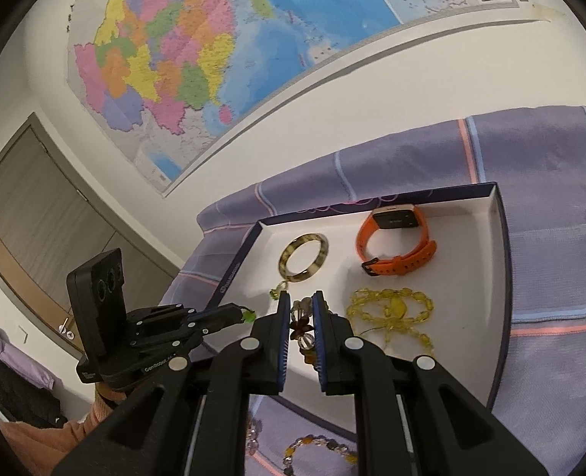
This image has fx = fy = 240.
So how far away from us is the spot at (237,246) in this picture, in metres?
Looking through the camera, the spot at (237,246) is about 0.393 m away.
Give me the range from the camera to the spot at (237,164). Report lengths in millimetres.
The spot at (237,164) has a depth from the camera of 414 mm.
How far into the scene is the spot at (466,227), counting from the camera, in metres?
The distance from the camera to the spot at (466,227) is 0.153 m.
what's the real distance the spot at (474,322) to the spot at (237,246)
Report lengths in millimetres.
The distance separating the spot at (474,322) and the spot at (237,246) is roughly 355 mm.
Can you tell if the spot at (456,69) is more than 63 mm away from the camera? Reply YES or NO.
YES.
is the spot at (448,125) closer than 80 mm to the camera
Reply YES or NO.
NO.
